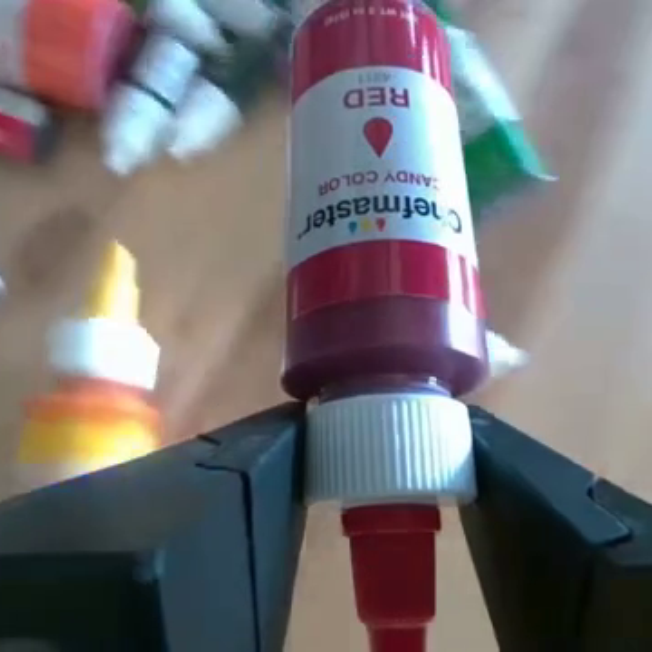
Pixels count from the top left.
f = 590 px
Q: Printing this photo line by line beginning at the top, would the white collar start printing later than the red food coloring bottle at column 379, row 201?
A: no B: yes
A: B
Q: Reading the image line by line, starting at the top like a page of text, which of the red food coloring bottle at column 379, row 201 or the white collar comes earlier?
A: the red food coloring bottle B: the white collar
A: A
